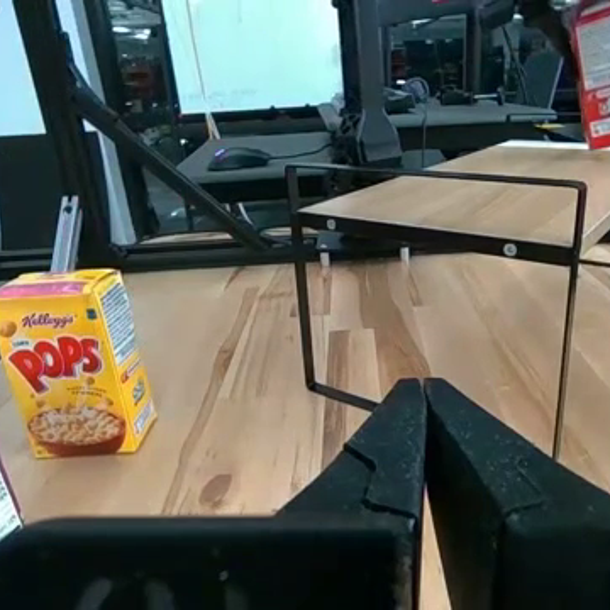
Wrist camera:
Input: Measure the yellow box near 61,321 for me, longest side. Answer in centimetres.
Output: 12.5
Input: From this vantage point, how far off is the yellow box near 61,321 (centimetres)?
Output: 34.2
